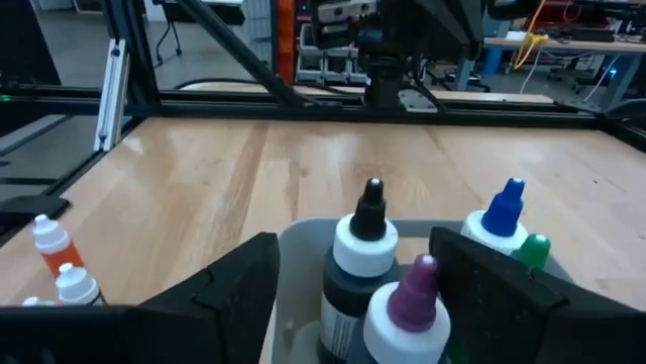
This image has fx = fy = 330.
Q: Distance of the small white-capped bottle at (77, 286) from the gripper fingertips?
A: 171 mm
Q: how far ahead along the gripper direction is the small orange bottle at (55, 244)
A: 95 mm
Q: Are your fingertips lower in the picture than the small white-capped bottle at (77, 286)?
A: no
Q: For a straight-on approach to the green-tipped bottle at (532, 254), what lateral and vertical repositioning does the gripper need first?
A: 57 mm right / 3 mm down
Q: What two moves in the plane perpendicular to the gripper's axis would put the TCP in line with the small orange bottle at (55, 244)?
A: 193 mm left / 60 mm down
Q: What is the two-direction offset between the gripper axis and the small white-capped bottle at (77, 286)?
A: 150 mm left / 62 mm down
